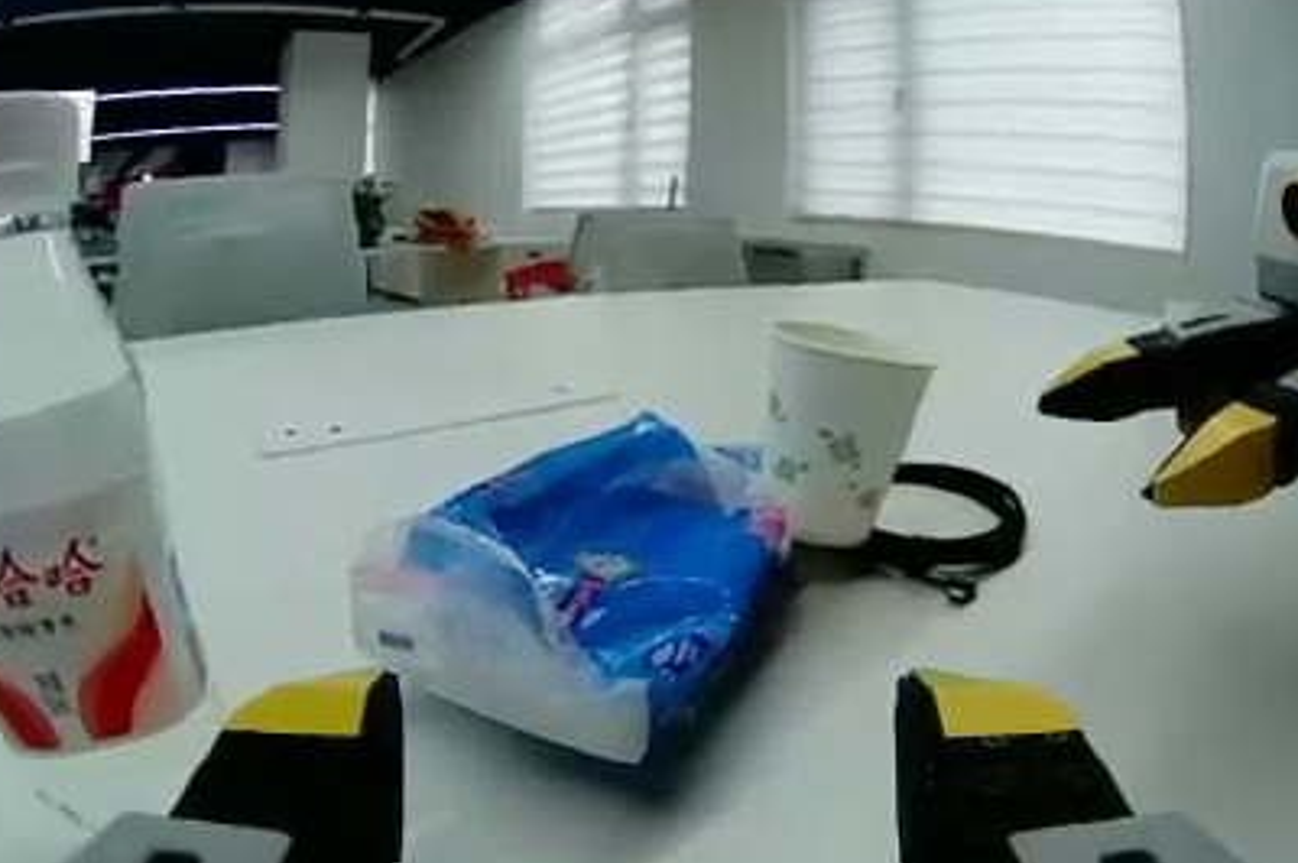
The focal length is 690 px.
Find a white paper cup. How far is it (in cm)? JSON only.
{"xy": [848, 390], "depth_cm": 25.7}
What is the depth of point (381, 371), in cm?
61.9
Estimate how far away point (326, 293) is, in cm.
107.6
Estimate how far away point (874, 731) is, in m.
0.191
